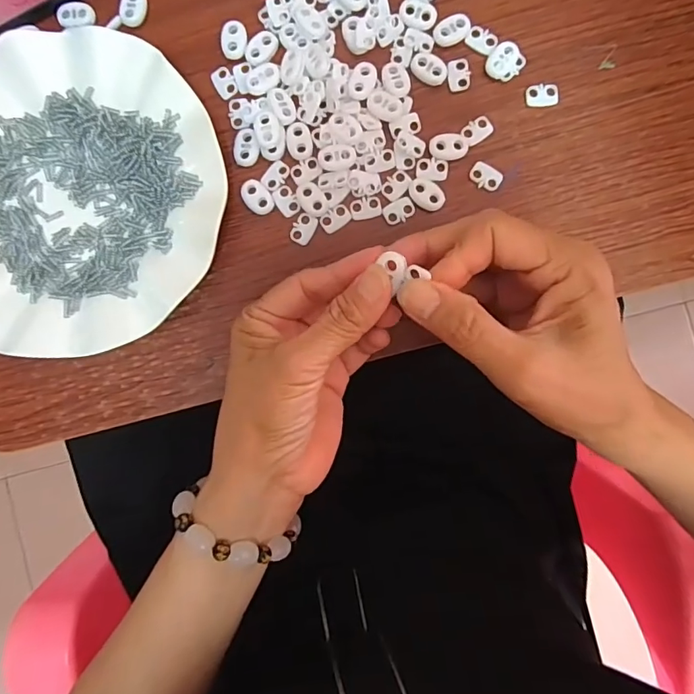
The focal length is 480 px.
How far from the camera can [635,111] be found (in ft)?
0.919

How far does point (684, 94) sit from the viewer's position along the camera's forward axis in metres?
0.279

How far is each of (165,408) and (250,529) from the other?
10.6 cm

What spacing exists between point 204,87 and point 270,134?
5.5 cm

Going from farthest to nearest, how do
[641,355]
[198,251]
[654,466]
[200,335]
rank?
[641,355] > [200,335] > [198,251] > [654,466]

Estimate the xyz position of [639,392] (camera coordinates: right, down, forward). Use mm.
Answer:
(128, 18, 221)

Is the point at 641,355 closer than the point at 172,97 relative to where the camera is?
No

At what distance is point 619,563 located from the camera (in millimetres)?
417

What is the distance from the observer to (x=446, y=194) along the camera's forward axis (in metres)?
0.280

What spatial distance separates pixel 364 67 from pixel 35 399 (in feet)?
0.936

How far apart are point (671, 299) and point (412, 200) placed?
0.718 meters

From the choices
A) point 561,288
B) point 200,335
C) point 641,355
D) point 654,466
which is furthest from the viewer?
point 641,355

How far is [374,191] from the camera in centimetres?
27.9

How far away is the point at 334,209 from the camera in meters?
0.281

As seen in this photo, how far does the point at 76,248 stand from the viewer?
277mm

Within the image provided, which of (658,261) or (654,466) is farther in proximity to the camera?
(658,261)

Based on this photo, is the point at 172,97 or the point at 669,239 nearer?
the point at 172,97

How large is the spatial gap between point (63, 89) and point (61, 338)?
0.149 metres

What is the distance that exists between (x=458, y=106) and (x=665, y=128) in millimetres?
125

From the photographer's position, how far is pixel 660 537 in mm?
348

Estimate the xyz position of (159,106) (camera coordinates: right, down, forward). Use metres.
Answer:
(-0.111, -0.142, 0.259)

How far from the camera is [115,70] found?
0.836 ft

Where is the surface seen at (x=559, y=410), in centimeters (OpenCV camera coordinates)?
(8.7, 2.5, 20.6)
